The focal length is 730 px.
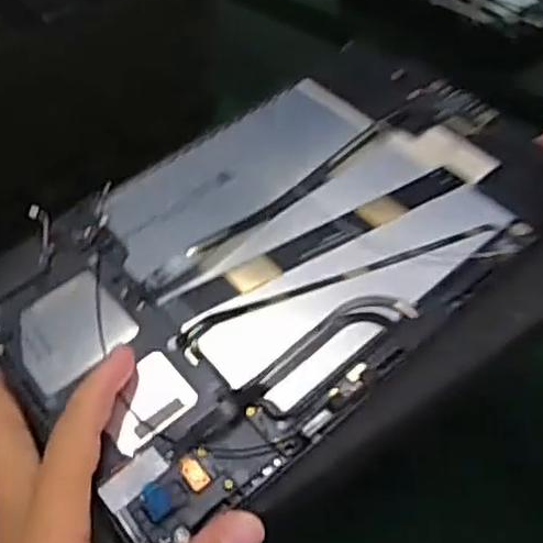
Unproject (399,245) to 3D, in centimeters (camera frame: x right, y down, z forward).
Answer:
(5.3, -1.1, 30.6)

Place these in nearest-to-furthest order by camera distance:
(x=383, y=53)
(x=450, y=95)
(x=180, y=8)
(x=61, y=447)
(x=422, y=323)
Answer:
(x=61, y=447) → (x=422, y=323) → (x=450, y=95) → (x=180, y=8) → (x=383, y=53)

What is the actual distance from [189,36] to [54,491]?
34.2 centimetres

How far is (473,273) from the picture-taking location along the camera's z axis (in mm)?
293

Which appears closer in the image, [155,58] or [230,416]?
[230,416]

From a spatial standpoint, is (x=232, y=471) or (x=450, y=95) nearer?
(x=232, y=471)

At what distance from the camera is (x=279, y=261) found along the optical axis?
304 millimetres

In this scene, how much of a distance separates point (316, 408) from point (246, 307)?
51mm

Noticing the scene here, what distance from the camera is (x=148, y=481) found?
25.2 cm

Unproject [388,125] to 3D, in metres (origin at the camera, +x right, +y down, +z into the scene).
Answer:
(0.056, -0.070, 0.345)

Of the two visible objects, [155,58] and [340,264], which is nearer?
[340,264]

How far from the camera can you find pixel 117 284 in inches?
11.84

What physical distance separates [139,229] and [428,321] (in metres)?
0.129

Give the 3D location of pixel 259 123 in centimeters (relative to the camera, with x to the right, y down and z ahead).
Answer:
(-0.6, -7.3, 35.6)

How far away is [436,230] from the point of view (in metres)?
0.309

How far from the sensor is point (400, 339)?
0.908 feet

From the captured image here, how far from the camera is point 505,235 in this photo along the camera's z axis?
0.302 meters

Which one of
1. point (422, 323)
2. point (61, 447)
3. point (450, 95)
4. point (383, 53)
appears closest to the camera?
point (61, 447)

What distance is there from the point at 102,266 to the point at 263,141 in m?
0.099

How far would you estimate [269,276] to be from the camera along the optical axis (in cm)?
30.1

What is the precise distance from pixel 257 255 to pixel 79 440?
103mm

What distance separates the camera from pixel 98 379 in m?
0.262

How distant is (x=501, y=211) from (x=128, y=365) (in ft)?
0.543
